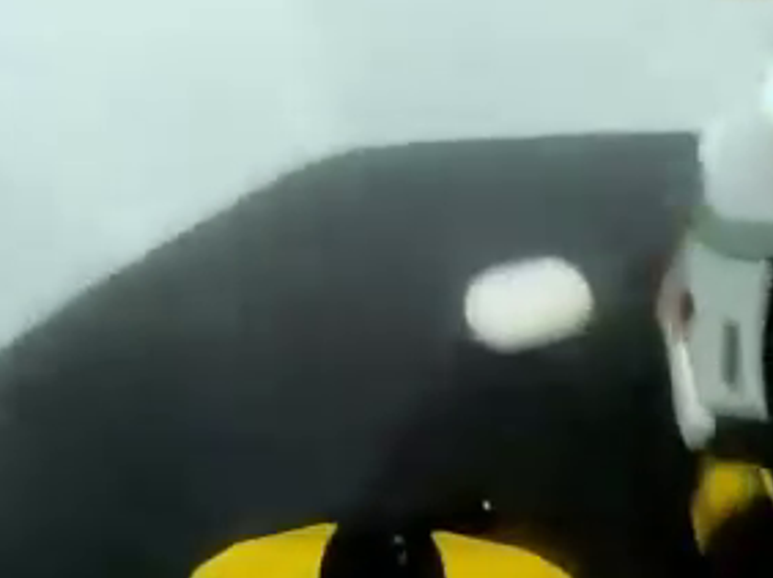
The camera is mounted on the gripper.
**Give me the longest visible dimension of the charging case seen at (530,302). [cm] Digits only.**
6.4

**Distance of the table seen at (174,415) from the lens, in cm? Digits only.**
28.5

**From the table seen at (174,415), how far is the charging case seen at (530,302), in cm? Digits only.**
19.1

